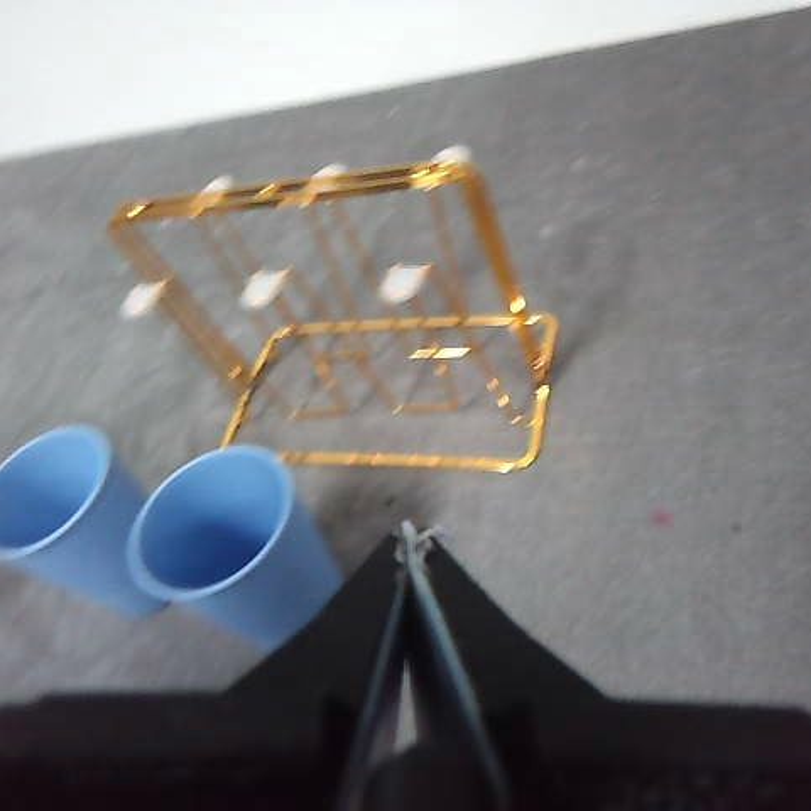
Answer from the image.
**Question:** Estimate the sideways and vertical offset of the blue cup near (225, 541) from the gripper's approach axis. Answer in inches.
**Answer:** To line the gripper up with the blue cup near (225, 541) in its own frame, it should move 4 in left and 6 in down.

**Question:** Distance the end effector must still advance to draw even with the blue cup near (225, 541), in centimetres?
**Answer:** To be level with the blue cup near (225, 541), the gripper must still advance 26 cm.

